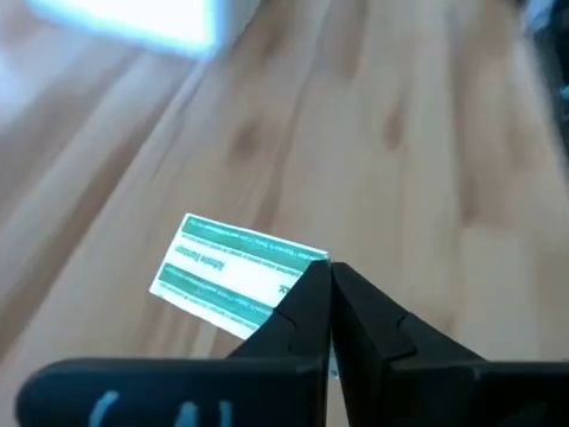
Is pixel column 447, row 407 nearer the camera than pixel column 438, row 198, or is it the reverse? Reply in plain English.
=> When pixel column 447, row 407 and pixel column 438, row 198 are compared by distance to the camera, the closer is pixel column 447, row 407.
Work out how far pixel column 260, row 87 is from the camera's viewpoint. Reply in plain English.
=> Seen from the camera, pixel column 260, row 87 lies at a depth of 31.3 centimetres.
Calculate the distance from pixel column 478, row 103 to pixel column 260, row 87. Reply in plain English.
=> From pixel column 478, row 103 to pixel column 260, row 87 it is 20.1 centimetres.
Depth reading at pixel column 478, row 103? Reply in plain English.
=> Measured from the camera, pixel column 478, row 103 is 34.7 centimetres away.
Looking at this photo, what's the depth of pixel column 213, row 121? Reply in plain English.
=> Along the camera's viewing axis, pixel column 213, row 121 is 28.3 centimetres out.
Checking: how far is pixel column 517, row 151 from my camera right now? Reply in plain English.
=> Judging by eye, pixel column 517, row 151 is 31.7 centimetres from the camera.
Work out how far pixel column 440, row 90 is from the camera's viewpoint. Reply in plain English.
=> Pixel column 440, row 90 appears at a camera distance of 35.0 centimetres.
